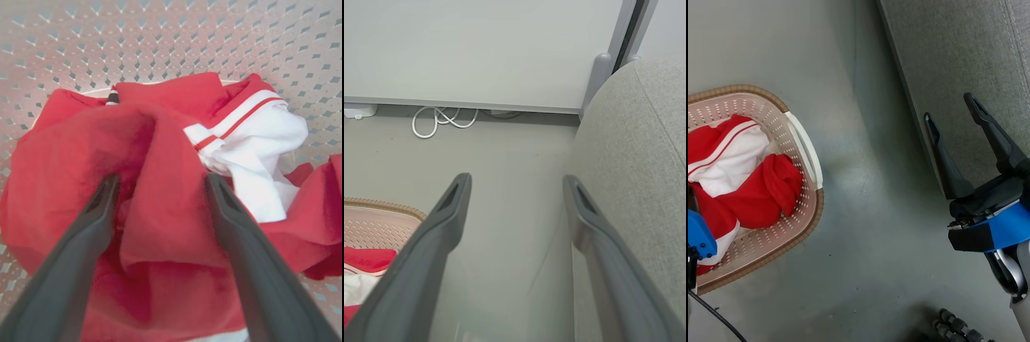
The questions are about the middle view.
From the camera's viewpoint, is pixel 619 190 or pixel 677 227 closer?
pixel 677 227

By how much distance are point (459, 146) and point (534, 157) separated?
21.7 centimetres

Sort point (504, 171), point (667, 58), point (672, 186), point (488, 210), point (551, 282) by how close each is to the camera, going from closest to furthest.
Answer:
point (672, 186), point (667, 58), point (551, 282), point (488, 210), point (504, 171)

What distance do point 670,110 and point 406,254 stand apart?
0.252m

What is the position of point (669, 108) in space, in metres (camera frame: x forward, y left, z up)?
(0.222, -0.152, 0.062)

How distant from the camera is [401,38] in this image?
54.9 centimetres

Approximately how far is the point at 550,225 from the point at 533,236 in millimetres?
46

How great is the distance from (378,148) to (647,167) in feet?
2.215

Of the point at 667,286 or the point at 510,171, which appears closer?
the point at 667,286

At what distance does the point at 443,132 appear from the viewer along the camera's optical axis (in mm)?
702

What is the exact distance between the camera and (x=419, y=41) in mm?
552

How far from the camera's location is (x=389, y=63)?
1.955 ft

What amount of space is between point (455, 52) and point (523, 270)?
0.527 metres

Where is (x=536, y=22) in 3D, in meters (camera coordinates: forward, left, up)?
(0.512, -0.048, 0.335)

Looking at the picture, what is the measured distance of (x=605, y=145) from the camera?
0.276 metres

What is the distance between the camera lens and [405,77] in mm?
624

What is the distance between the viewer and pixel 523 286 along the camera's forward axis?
42.7 cm

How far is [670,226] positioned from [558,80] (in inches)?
21.11

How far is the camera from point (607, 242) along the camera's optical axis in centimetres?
7.0

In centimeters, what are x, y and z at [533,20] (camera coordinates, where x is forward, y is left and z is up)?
(51.0, -4.1, 33.8)

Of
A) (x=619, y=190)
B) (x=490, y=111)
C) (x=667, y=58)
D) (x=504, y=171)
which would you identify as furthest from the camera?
(x=490, y=111)

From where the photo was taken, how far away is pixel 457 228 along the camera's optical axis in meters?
0.086

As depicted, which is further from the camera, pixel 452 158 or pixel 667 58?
pixel 452 158
